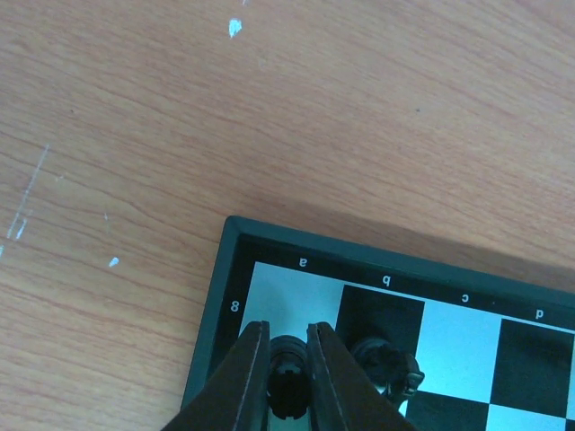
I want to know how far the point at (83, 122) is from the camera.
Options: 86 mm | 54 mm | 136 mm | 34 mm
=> 136 mm
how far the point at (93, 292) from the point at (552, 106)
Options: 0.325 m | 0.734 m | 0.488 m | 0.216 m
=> 0.216 m
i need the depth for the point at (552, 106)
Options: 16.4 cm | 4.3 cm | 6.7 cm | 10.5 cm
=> 16.4 cm
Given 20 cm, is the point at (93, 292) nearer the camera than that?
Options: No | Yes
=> Yes
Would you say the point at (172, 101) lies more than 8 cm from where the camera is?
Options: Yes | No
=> Yes
